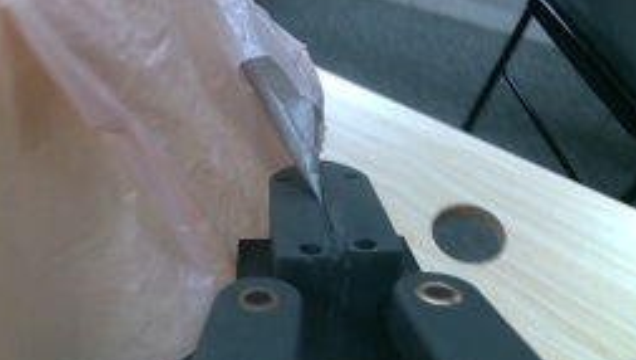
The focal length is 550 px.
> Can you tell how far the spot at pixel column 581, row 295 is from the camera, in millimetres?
around 361 millimetres
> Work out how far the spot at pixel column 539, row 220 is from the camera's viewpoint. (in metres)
around 0.399 metres
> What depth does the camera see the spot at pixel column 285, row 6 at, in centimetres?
around 175.6 centimetres
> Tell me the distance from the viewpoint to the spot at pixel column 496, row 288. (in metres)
around 0.365 metres
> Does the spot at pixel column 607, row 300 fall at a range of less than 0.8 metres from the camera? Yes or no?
yes
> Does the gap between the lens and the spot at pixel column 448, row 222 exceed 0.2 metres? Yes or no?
yes
